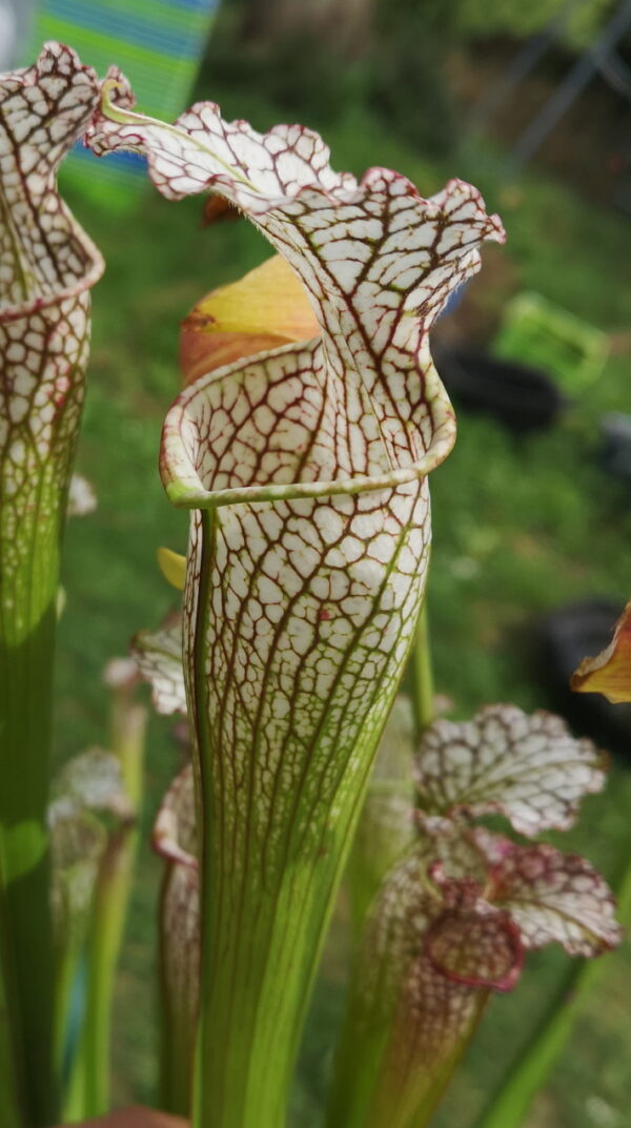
In the real scene, the surface at column 428, row 910 and the green plastic object at column 552, row 341 are separated by 113.4 cm, point to point.
The orange flower petal at column 246, row 320 is at a depth of 50.8 cm.
In this image, the depth of the green plastic object at column 552, row 341 is roughly 160.7 cm.
In this image, the depth of the black plant pot at column 502, row 389 is roughly 146.3 cm.
The surface at column 261, row 327 has a depth from the camera of 50.8 cm.
The surface at column 368, row 301 has a depth from the camera of 48.2 cm.
Judging by eye, the surface at column 25, row 145 is 50.8 cm from the camera.
From where the picture was taken, the surface at column 428, row 910 is about 54.2 cm away.
